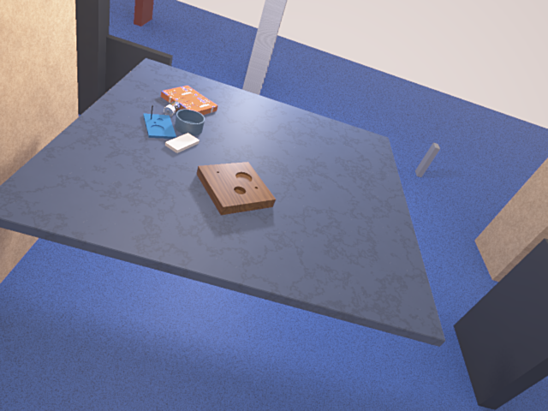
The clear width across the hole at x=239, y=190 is 34mm.
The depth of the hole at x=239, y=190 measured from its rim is 13mm.
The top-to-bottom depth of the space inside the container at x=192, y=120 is 42mm.
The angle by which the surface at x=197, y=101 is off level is 0 deg.
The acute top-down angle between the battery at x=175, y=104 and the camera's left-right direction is 76 deg.
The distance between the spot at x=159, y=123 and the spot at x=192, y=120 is 119mm.
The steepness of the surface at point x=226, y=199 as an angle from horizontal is 0 deg.
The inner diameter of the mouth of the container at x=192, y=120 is 86mm.
